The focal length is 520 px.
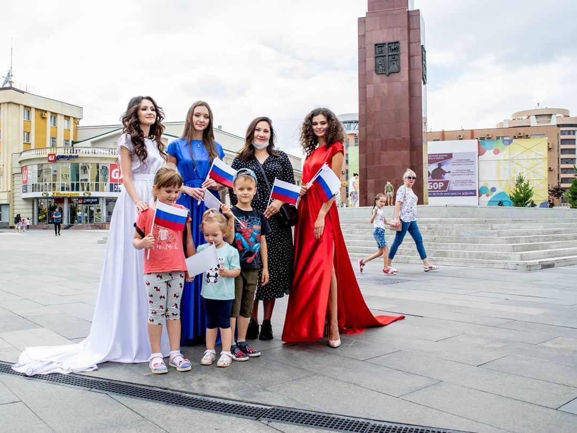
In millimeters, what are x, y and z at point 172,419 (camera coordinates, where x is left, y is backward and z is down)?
(611, -2744, 1071)

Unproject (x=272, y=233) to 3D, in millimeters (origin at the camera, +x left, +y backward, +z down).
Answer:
(141, -4527, 150)

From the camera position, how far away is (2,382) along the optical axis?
3366 mm

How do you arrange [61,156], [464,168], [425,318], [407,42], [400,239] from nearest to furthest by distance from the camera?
[425,318]
[400,239]
[407,42]
[61,156]
[464,168]

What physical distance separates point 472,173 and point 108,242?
6930 centimetres

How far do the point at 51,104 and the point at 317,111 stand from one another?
55.0 metres

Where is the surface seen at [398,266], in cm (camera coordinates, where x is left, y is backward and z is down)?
(-236, -1119, 108)

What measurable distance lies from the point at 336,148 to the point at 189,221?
1.47m

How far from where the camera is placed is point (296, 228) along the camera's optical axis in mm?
4742

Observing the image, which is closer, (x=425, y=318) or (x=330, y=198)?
(x=330, y=198)

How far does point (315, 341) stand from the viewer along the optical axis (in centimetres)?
456

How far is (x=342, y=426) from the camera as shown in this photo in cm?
264

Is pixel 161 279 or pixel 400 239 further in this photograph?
pixel 400 239

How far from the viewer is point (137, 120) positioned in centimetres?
415

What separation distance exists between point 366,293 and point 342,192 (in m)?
50.8

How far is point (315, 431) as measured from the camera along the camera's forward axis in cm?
258

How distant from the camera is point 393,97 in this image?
2076cm

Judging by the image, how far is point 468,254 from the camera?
37.6ft

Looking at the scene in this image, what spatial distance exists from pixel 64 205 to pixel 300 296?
4837cm

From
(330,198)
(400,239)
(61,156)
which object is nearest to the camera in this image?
(330,198)

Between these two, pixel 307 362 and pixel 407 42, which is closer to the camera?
pixel 307 362

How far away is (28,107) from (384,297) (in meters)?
53.0

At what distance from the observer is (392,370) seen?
11.8ft
